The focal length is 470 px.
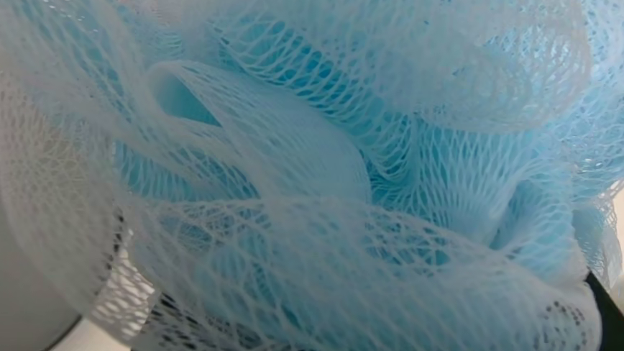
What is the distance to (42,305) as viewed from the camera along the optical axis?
0.315 meters

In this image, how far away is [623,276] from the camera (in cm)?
29.7

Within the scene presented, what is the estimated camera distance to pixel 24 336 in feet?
1.017

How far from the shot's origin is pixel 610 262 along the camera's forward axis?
0.978ft
